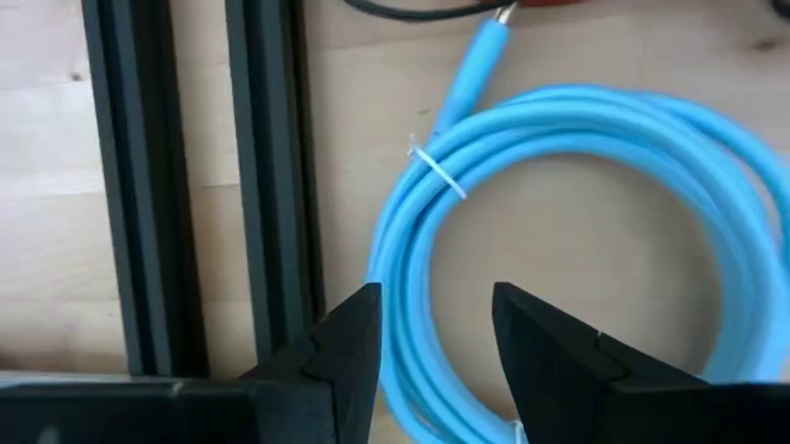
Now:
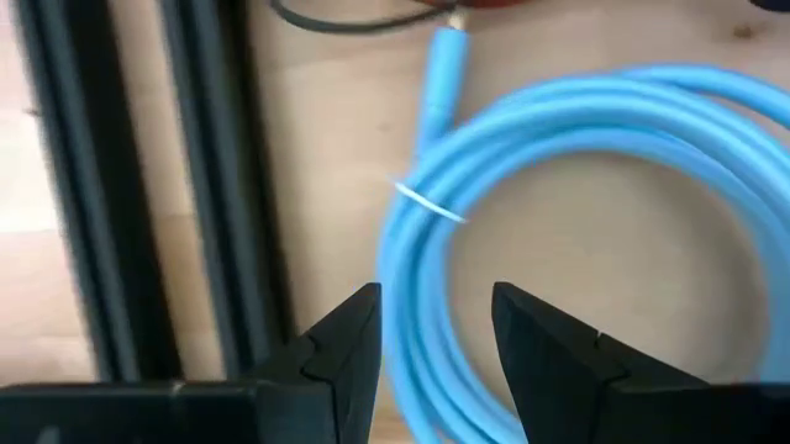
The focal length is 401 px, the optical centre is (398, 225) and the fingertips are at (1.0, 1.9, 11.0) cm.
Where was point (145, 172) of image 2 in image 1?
[191, 143]
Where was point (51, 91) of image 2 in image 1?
[106, 60]
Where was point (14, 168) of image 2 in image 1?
[57, 133]
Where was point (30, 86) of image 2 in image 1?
[84, 53]
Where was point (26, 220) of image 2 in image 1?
[64, 183]
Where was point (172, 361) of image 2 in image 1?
[198, 331]
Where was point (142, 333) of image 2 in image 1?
[174, 300]
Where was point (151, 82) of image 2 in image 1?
[209, 56]
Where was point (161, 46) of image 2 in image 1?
[224, 23]
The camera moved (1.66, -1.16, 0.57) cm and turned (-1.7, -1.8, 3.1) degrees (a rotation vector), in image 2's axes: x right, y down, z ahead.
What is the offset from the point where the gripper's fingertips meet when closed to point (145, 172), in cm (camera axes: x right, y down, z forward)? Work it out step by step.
In image 1: (191, 143)
Lens distortion: small
Without the rotation = (191, 143) rotated by (1.7, 1.8, -3.1) degrees = (201, 143)
Disparity in x = 201 - 145 = 56 px
Pixels from centre = 201 - 398 = -197 px
Depth = (focal length × move right - pixels from centre × move ahead) / disparity = (401 × 1.66 - (-197) × 0.57) / 56 = (665.66 - (-112.29)) / 56 = 777.95 / 56 = 13.9 cm
Right of the camera = (x - centre x) × depth / focal length = (145 - 398) × 13.9 / 401 = -8.8 cm
Down from the camera = (y - centre y) × depth / focal length = (172 - 225) × 13.9 / 401 = -1.8 cm
From the fingertips = (right, down, depth) - fingertips = (-8.8, -1.8, 13.9) - (1.0, 1.9, 11.0) = (-9.8, -3.7, 2.9) cm
Between the fingers? no
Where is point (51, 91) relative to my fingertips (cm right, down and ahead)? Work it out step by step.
In image 1: (106, 60)
Lens distortion: small
Without the rotation = (106, 60) rotated by (1.7, 1.8, -3.1) degrees = (113, 65)
Disparity in x = 113 - 51 = 62 px
Pixels from centre = 113 - 398 = -285 px
Depth = (focal length × move right - pixels from centre × move ahead) / disparity = (401 × 1.66 - (-285) × 0.57) / 62 = (665.66 - (-162.45)) / 62 = 828.11 / 62 = 13.4 cm
Right of the camera ≈ -11.8 cm
Down from the camera ≈ -4.5 cm
From the fingertips = (right, down, depth) - fingertips = (-11.8, -4.5, 13.4) - (1.0, 1.9, 11.0) = (-12.8, -6.4, 2.4) cm
Between the fingers? no
